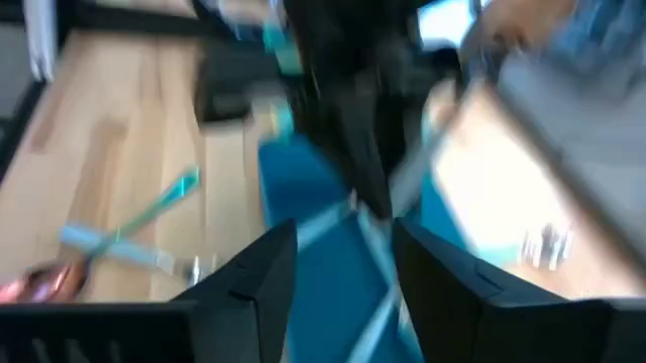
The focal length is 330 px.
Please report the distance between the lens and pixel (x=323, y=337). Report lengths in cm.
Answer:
28.9 centimetres, roughly.
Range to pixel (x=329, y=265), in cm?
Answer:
Maybe 33.4 centimetres.
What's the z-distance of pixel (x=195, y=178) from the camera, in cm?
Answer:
Approximately 36.1 centimetres.
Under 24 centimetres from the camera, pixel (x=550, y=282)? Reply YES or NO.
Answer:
NO
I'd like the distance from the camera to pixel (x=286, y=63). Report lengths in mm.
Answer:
The camera is 158 millimetres from pixel (x=286, y=63).
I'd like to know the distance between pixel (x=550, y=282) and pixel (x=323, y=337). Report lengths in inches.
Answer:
Looks like 11.4 inches.
